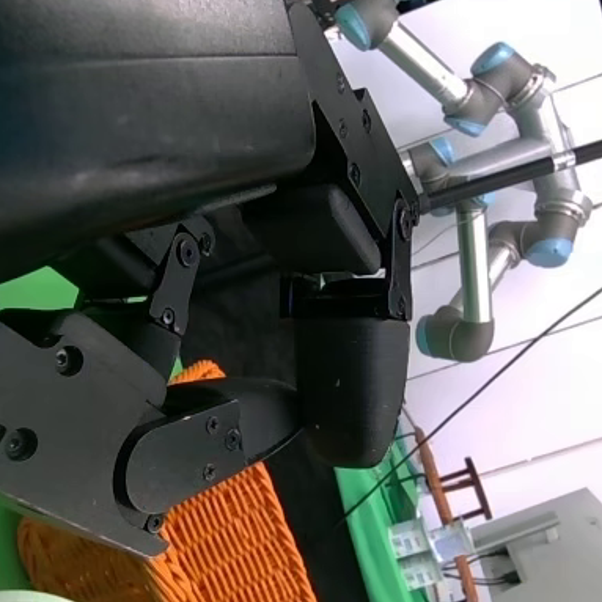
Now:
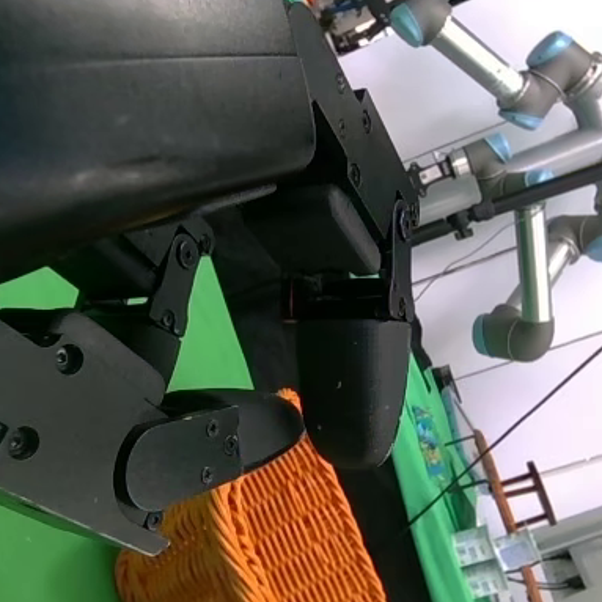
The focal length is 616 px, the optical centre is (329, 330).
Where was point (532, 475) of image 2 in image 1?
[469, 471]
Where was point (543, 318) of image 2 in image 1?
[483, 318]
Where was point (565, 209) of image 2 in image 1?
[506, 215]
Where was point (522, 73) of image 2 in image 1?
[466, 80]
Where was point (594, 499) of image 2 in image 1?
[534, 498]
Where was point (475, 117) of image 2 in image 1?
[421, 122]
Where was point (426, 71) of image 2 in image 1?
[374, 75]
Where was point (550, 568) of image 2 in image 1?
[488, 564]
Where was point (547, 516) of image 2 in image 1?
[484, 510]
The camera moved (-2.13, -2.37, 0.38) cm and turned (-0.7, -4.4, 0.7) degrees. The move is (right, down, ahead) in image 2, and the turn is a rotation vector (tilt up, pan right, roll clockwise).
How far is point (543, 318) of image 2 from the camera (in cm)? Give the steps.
Same point in image 1: (483, 318)
Lens distortion: small
Corrected for the turn = (483, 318) rotated by (0.7, 4.4, -0.7) degrees = (534, 308)
Shift in y = 308 − 318 = -10 px
Pixels from centre = 308 − 330 = -22 px
Depth = (focal length × move down − pixels from centre × move ahead) ÷ shift = (616 × (-2.37) − (-22) × 0.38) ÷ (-10) = (-1459.92 − (-8.36)) ÷ (-10) = -1451.56 ÷ (-10) = 145.2 cm
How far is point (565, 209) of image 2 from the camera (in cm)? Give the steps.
Same point in image 1: (506, 215)
Lens distortion: small
Corrected for the turn = (506, 215) rotated by (0.7, 4.4, -0.7) degrees = (557, 202)
Shift in x = 557 − 565 = -8 px, too small to triangulate
Estimated depth ≈ 177.8 cm
